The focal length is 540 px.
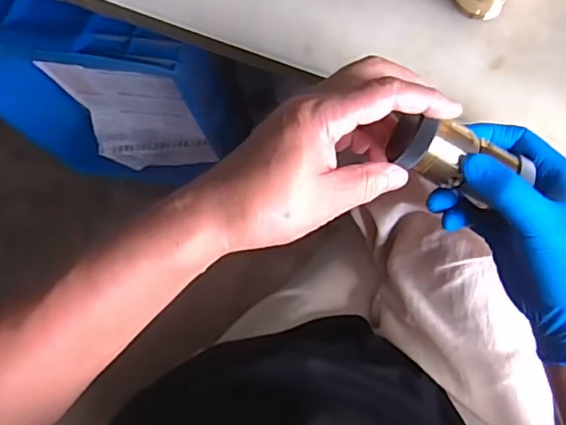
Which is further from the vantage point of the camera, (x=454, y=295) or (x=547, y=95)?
(x=454, y=295)

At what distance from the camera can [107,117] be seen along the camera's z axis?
3.729ft

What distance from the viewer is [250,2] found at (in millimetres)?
406

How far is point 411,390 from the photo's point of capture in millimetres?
422

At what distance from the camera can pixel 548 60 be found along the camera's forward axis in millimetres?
372

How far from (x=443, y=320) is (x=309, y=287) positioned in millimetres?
145

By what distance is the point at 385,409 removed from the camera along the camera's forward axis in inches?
15.53

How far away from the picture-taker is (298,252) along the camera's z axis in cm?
63.4

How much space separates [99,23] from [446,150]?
0.533m

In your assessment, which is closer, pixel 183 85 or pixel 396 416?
pixel 396 416

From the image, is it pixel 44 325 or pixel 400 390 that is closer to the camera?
pixel 44 325

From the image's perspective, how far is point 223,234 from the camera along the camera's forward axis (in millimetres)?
292

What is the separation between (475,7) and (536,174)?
0.135m

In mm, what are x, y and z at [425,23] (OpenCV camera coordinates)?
(109, -145, 390)

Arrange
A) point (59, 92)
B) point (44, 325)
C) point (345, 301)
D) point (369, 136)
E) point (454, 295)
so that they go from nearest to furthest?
point (44, 325) → point (369, 136) → point (454, 295) → point (345, 301) → point (59, 92)

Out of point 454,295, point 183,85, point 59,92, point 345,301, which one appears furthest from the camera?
point 59,92

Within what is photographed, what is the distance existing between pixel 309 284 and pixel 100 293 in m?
0.272

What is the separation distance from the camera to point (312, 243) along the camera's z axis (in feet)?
2.064

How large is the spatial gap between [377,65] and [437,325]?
226mm

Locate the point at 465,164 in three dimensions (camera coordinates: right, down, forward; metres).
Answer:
(0.108, -0.028, 0.307)

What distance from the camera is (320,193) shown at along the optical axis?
11.60 inches

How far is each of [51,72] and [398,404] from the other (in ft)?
2.829

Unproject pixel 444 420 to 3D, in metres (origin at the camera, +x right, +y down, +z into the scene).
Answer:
(0.123, 0.155, 0.414)
